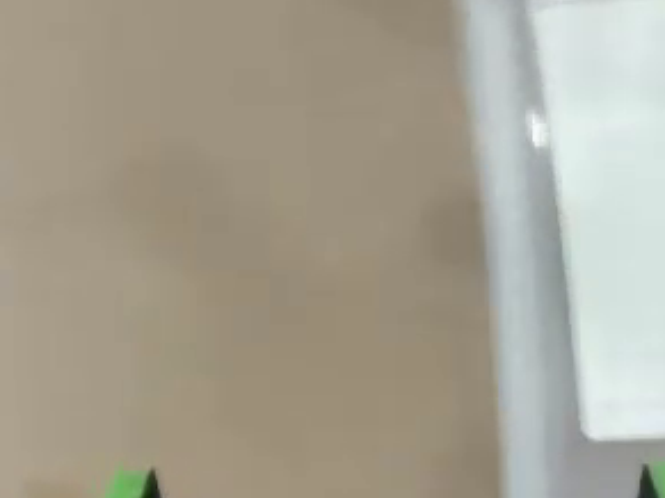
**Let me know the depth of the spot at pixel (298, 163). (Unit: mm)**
413 millimetres

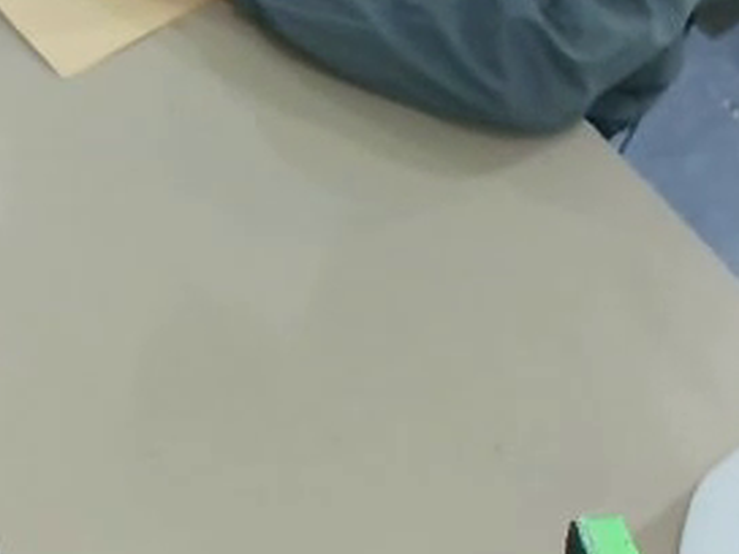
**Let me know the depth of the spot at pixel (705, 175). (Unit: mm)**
1840 millimetres

